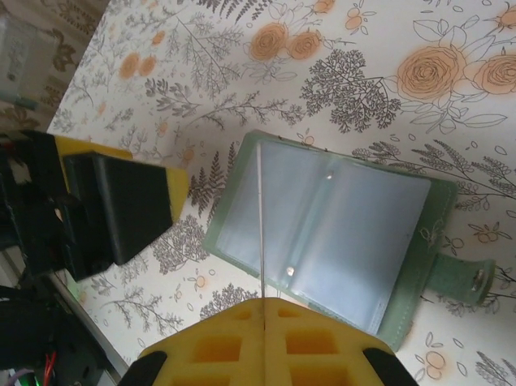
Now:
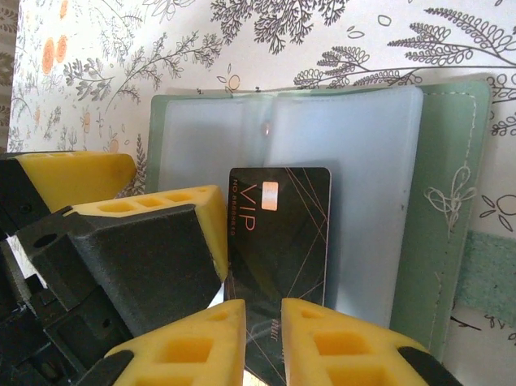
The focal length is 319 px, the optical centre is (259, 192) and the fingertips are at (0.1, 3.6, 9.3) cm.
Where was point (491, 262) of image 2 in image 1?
[444, 268]
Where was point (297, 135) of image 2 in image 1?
[351, 185]
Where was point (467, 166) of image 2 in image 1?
[442, 220]
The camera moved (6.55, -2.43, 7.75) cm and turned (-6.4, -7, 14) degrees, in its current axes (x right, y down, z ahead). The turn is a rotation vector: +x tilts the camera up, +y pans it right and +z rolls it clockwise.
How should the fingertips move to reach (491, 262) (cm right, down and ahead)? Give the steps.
Match in image 1: (444, 268)
Lens distortion: small
Without the rotation = (444, 268) rotated by (6.4, 7, -14) degrees = (507, 181)
Disparity in y = 181 - 262 = -81 px
Pixels from centre = 181 - 192 = -11 px
Depth = (focal length * move down - pixels from centre * move ahead) / disparity = (319 * (-2.43) - (-11) * 7.75) / (-81) = (-775.17 - (-85.25)) / (-81) = -689.92 / (-81) = 8.5 cm
Right of the camera = (x - centre x) * depth / focal length = (491 - 259) * 8.5 / 319 = 6.2 cm
Down from the camera = (y - centre y) * depth / focal length = (262 - 192) * 8.5 / 319 = 1.9 cm
Offset = (right, down, depth) - fingertips = (6.2, 1.9, 8.5) - (0.1, 3.6, 9.3) = (6.1, -1.7, -0.8) cm
Between the fingers? no
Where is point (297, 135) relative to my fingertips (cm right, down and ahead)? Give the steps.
Match in image 1: (351, 185)
Lens distortion: small
Without the rotation = (351, 185) rotated by (6.4, 7, -14) degrees = (387, 120)
Disparity in x = 387 - 297 = 90 px
Pixels from centre = 387 - 259 = 128 px
Depth = (focal length * move right - pixels from centre * move ahead) / disparity = (319 * 6.55 - 128 * 7.75) / 90 = (2089.45 - 992) / 90 = 1097.45 / 90 = 12.2 cm
Right of the camera = (x - centre x) * depth / focal length = (297 - 259) * 12.2 / 319 = 1.5 cm
Down from the camera = (y - centre y) * depth / focal length = (135 - 192) * 12.2 / 319 = -2.2 cm
Offset = (right, down, depth) - fingertips = (1.5, -2.2, 12.2) - (0.1, 3.6, 9.3) = (1.4, -5.8, 2.9) cm
Between the fingers? no
